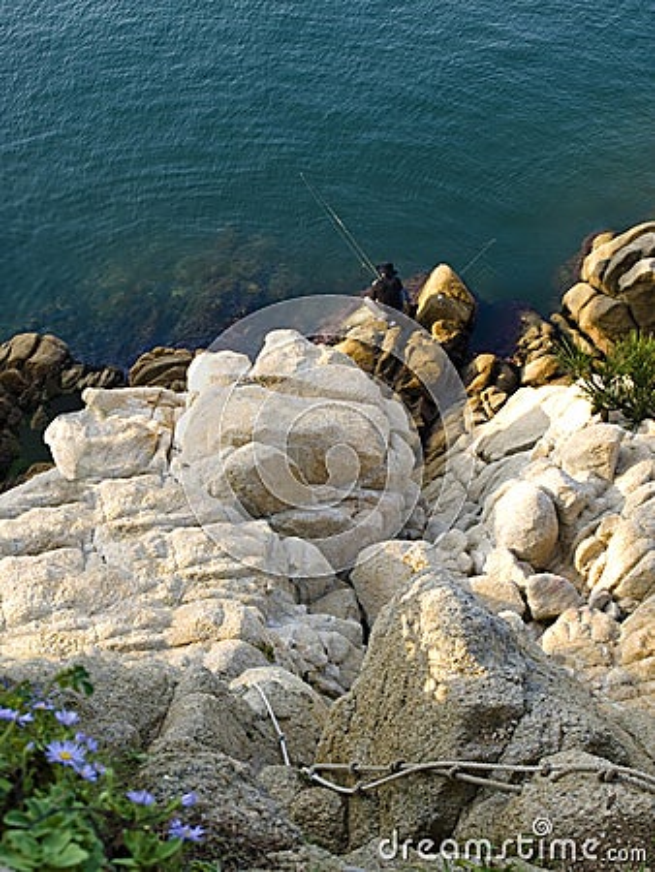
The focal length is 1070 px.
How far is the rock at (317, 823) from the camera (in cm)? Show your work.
Opposite edges: (318, 787), (318, 846)
Real size ~ 24.4 cm
Size in the image = 846 - 787 = 59 px
Distance from the camera = focal length * real size / size in the image = 1070 * 24.4 / 59 = 442.5 cm
